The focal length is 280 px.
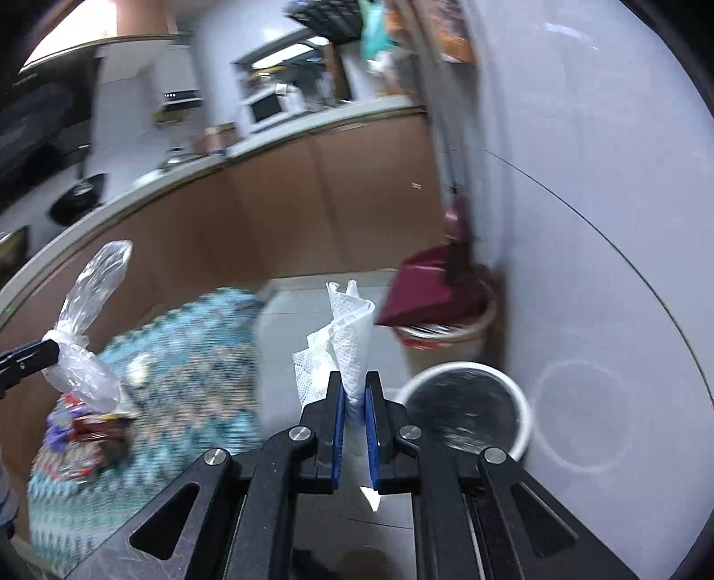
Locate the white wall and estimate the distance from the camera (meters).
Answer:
(580,223), 0.198 meters

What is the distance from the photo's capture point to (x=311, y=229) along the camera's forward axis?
1164 millimetres

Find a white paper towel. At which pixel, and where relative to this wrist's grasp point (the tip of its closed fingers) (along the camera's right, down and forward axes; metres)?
[350, 339], offset (-0.002, -0.024, -0.012)

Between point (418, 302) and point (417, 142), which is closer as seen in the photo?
point (418, 302)

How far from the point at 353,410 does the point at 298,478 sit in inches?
1.89

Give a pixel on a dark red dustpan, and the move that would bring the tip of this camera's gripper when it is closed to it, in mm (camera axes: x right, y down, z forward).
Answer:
[429,286], offset (191, -98, 541)

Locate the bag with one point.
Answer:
(77, 364)

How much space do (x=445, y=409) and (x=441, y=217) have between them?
742 millimetres

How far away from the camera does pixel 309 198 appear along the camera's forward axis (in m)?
1.071

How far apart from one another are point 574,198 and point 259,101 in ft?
5.767

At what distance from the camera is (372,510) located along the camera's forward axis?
21.00 inches

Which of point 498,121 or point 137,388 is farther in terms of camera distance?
point 498,121

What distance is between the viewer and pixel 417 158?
0.856 meters

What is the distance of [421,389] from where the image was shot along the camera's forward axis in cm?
50.0

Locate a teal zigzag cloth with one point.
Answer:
[179, 379]

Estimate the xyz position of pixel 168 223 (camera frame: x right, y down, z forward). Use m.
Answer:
(-0.671, -0.318, 0.802)

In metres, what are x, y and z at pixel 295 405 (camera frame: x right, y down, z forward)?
(-0.185, 0.308, 0.847)

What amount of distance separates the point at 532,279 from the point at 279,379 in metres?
0.856

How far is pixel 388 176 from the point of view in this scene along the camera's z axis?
0.931 m

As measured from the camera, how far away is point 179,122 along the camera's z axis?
3.876 ft

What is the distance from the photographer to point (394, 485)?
67 millimetres

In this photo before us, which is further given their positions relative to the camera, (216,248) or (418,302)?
(216,248)
